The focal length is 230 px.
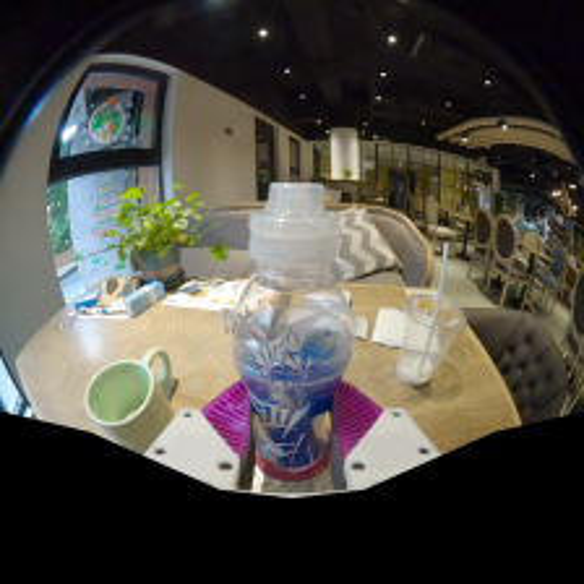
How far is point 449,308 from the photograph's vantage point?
0.25m

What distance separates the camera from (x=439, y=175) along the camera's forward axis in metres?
4.73

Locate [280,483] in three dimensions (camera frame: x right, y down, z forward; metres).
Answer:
(-0.013, 0.190, 0.162)

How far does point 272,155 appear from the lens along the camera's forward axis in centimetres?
401.8

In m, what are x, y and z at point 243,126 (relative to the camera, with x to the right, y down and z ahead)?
(-0.732, -2.420, 2.644)

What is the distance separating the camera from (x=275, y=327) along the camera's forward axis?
0.08 meters

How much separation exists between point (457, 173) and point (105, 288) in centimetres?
736.6

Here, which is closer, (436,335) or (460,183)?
(436,335)

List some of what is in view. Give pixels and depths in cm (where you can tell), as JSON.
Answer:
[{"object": "green cup", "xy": [126, 394], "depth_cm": 20.8}, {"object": "bench", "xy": [79, 345]}, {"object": "water bottle", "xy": [293, 327]}, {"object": "clear glass", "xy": [426, 332]}, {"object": "leafy plant", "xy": [152, 228], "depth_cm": 46.8}]

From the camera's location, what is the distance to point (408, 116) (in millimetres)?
3319

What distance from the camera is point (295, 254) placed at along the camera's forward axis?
80 millimetres

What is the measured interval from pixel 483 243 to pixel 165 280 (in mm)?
3187

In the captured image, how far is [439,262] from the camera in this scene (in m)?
3.05

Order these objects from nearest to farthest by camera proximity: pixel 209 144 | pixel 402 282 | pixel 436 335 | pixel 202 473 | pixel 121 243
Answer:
1. pixel 202 473
2. pixel 436 335
3. pixel 121 243
4. pixel 402 282
5. pixel 209 144

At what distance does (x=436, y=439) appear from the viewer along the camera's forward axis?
18.4 centimetres

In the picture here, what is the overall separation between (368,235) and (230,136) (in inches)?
96.15

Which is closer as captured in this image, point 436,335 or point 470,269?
point 436,335

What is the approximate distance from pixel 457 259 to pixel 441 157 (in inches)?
142.03
